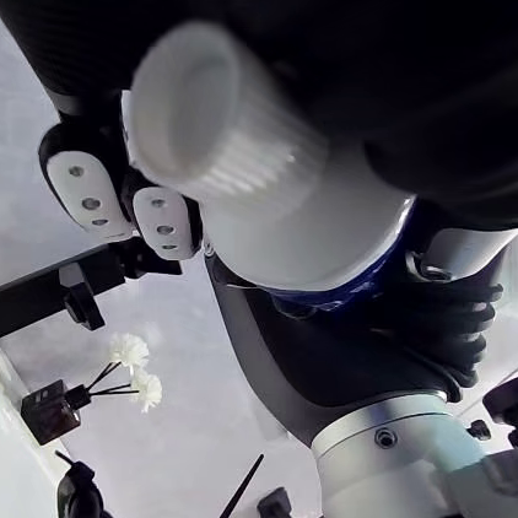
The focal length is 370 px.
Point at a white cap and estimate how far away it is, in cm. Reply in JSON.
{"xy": [221, 115], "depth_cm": 5.7}
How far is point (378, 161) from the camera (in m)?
0.060
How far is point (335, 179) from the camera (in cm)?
6.7
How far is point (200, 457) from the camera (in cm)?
55.0
